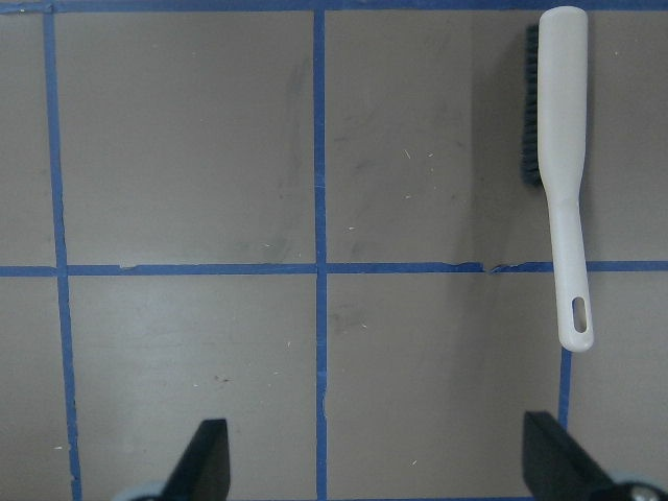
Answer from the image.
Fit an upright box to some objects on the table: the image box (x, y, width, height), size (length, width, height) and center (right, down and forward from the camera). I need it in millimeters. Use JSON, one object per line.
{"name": "white brush", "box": [538, 6, 56, 346], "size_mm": [264, 37, 90], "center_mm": [188, -61, 404]}

